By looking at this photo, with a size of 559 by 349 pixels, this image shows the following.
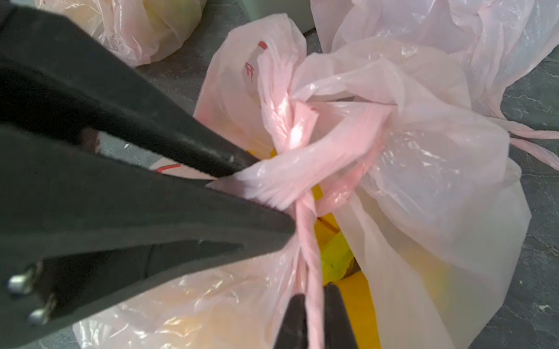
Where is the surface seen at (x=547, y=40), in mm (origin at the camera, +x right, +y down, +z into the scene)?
(203, -94, 215)

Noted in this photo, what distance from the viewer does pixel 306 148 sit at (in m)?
0.11

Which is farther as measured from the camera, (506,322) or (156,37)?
(156,37)

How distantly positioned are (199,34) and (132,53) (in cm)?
12.5

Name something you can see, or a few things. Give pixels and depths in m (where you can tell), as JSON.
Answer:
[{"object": "loose knot", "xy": [291, 123], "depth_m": 0.112}, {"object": "twisted handle strip", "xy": [309, 252]}]

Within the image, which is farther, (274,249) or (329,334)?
(274,249)

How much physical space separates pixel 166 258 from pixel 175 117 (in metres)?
0.04

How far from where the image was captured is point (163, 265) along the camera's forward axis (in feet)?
0.34

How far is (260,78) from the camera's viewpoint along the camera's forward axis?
0.392ft

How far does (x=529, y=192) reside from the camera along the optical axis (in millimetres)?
266

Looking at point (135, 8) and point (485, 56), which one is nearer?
point (485, 56)

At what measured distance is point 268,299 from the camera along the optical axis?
0.422ft

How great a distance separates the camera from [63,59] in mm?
82

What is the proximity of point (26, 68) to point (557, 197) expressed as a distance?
35.4 cm

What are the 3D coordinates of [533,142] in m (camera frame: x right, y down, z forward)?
(0.241, -0.028, 0.279)

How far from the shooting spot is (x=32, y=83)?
0.08 meters

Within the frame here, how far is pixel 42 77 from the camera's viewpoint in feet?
0.26

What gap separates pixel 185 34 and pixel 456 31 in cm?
34.0
